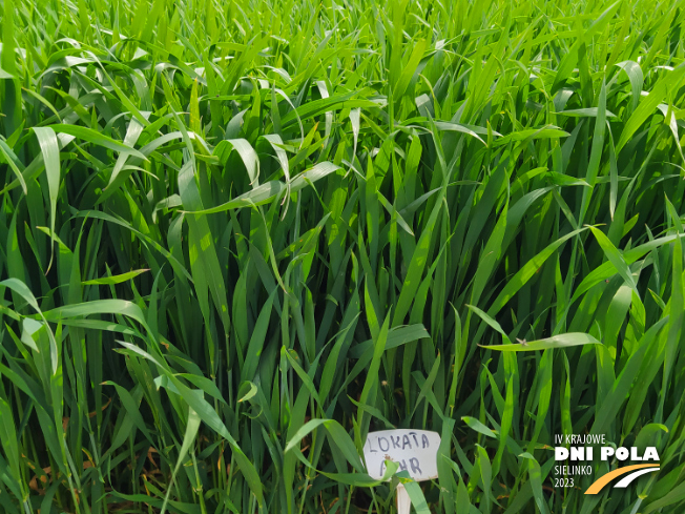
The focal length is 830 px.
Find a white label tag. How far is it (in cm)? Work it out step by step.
Pixel: (402, 452)
Opposite edges: (364, 450), (436, 454)
Span in pixels = sqrt((436 - 364)^2 + (454 - 450)^2) = 72 px
Physical span: about 10.0 cm
Distance = focal length * physical span / span in pixels = 830 * 10.0 / 72 = 115.3 cm
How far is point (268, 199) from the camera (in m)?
1.00
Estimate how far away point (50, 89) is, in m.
1.15
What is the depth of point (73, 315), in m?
0.99
